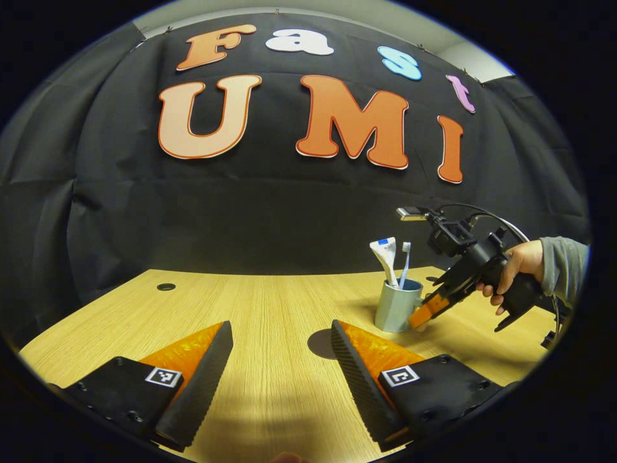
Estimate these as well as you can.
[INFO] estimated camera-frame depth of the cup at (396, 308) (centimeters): 34.8
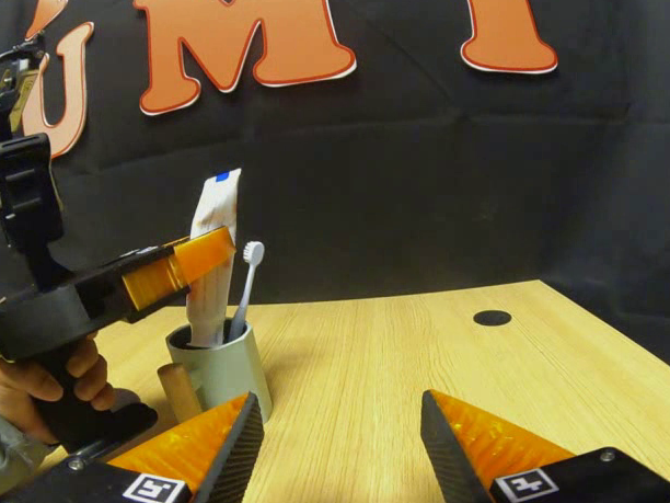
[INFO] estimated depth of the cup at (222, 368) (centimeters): 25.7
